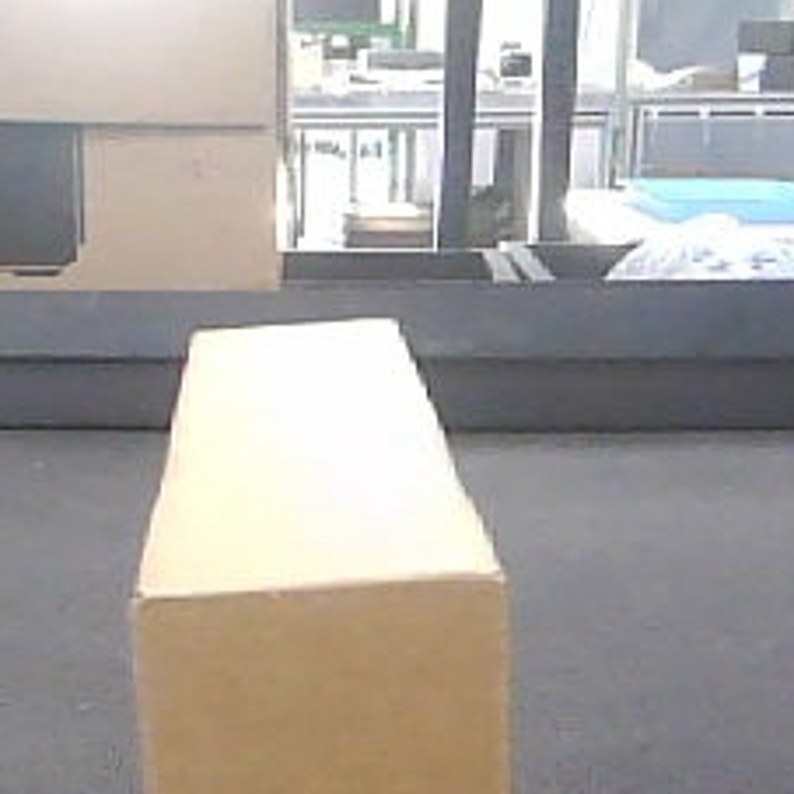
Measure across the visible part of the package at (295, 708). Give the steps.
Actual size ≈ 5.4 cm
Edges: (137, 720), (507, 692)
Size in the image = √((507 − 137)² + (720 − 692)²) = 371 px
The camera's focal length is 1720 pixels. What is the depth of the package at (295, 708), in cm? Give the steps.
Distance = focal length × actual size / size in the image = 1720 × 5.4 / 371 = 25.0 cm
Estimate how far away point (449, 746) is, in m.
0.253
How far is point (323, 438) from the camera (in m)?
0.328
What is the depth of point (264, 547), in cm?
26.1
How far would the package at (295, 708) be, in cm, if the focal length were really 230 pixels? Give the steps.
Distance = focal length × actual size / size in the image = 230 × 5.4 / 371 = 3.3 cm
